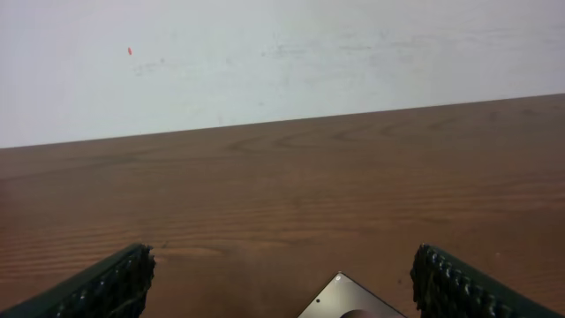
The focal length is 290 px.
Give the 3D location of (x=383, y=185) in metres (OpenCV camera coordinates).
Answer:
(0.141, 0.037, 0.409)

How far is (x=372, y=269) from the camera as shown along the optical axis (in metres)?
0.288

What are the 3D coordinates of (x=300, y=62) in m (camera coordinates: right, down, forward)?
(0.031, -0.195, 0.578)

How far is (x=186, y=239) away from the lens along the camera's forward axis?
334 millimetres

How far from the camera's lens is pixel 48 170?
49.2 cm

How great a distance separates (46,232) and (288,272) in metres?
0.311

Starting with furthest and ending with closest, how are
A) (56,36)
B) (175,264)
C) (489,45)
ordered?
(489,45), (56,36), (175,264)

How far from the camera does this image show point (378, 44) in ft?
1.906

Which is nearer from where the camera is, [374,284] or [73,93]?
[374,284]

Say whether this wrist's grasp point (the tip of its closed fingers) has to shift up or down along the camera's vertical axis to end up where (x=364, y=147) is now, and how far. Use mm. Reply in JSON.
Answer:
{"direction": "up", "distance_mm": 53}

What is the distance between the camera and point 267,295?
269 mm

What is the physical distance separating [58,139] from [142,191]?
1.032 feet

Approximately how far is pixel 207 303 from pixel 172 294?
3.7 centimetres

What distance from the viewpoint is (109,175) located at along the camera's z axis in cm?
46.8

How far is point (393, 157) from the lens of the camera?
47.3 centimetres

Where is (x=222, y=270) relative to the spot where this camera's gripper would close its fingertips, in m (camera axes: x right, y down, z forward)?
(-0.063, 0.081, 0.200)

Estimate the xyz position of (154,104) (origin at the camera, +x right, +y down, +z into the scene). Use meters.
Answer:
(-0.263, -0.110, 0.579)

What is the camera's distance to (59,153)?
54.3 cm

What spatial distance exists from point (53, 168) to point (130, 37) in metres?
0.267

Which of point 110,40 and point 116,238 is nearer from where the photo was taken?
point 116,238

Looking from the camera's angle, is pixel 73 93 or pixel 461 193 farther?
pixel 73 93

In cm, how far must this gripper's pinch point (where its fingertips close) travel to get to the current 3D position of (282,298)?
19.5

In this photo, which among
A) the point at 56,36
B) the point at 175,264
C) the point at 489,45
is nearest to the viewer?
the point at 175,264

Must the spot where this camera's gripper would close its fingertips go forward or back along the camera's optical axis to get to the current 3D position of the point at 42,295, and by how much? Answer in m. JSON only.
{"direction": "back", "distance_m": 0.033}

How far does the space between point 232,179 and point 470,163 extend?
371mm

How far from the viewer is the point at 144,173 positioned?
465mm

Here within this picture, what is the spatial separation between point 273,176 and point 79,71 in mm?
422
